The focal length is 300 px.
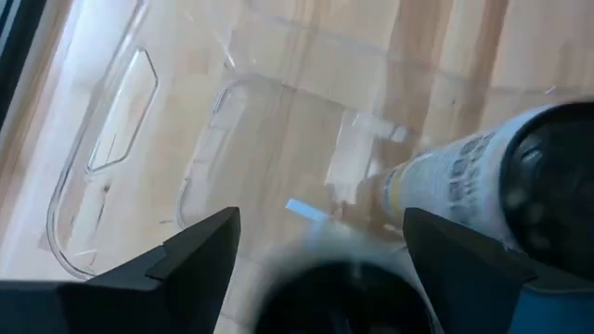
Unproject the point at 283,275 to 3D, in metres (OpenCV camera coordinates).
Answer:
(-0.013, 0.086, 0.247)

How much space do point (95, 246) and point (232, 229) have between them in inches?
9.11

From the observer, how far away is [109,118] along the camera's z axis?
0.269 meters

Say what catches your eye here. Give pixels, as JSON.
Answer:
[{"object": "can", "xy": [348, 297]}]

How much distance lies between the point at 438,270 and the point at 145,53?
11.52 inches

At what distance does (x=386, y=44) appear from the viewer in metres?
0.257

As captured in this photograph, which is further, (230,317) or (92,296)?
(230,317)

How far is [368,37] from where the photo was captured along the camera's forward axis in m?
0.259

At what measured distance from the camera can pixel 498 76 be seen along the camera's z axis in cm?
24.8

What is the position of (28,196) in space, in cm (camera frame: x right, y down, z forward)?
(-24.4, 2.4, 26.8)

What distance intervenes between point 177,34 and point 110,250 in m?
0.200

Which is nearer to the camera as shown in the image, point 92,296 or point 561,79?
point 92,296

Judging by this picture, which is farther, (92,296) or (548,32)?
(548,32)

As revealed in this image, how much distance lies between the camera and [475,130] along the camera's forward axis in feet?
0.803

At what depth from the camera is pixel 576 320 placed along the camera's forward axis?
0.159ft

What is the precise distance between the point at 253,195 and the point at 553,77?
266 millimetres

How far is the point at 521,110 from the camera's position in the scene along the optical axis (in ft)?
0.800

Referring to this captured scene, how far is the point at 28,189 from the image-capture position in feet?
0.882
